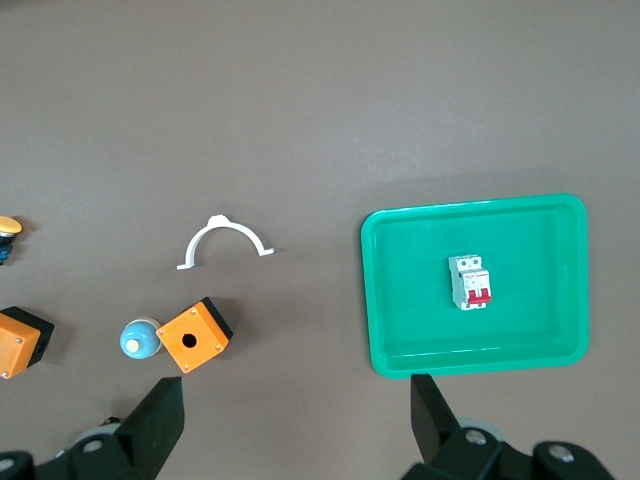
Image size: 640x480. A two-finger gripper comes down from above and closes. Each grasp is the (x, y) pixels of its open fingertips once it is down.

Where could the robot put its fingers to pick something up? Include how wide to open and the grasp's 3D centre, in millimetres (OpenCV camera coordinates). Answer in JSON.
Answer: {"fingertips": [[215, 209], [220, 233]], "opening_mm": 38, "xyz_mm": [-161, -31, 600]}

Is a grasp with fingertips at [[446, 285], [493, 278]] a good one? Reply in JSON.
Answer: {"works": true}

